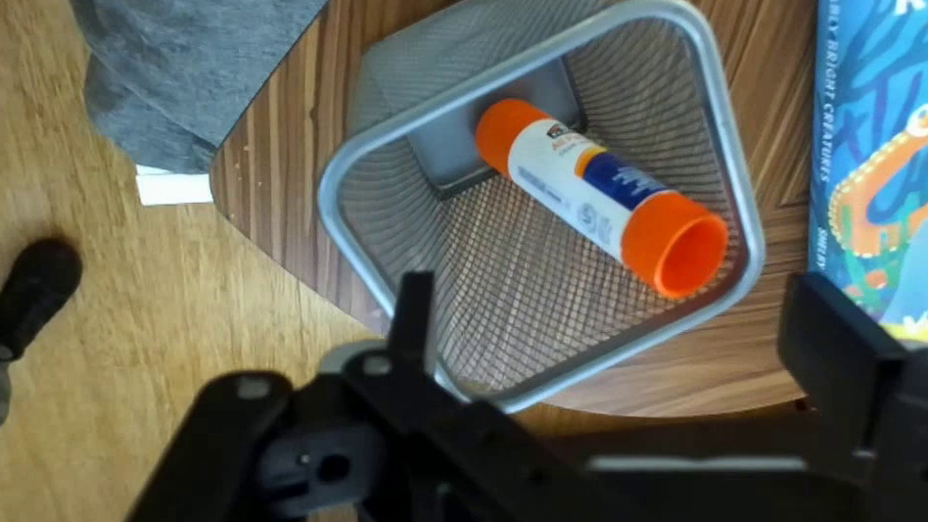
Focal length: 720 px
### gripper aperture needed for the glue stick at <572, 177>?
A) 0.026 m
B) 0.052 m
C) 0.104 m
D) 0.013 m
A

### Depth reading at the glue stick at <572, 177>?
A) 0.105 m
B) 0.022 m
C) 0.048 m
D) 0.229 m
D

